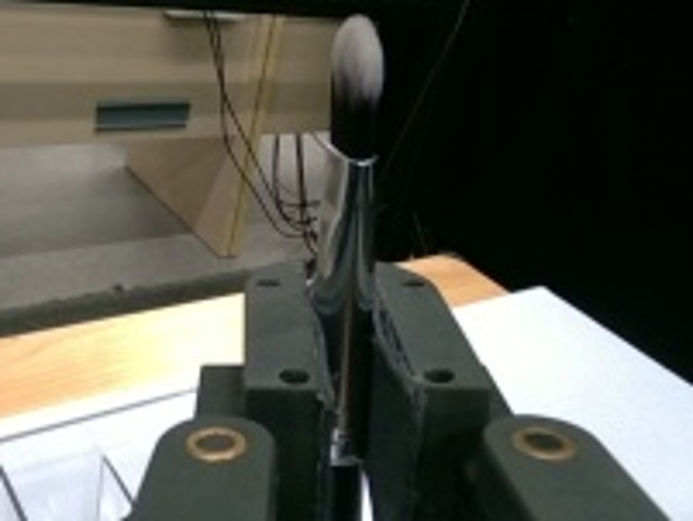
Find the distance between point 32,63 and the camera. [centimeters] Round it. Roughly 133 centimeters.
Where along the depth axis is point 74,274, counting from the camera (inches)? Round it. Roughly 64 inches.
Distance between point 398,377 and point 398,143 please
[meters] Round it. Roughly 1.52 meters.
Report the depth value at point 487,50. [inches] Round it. Roughly 61 inches.
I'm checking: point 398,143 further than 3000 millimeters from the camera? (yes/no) No.
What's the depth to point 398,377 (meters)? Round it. Roughly 0.09 meters.
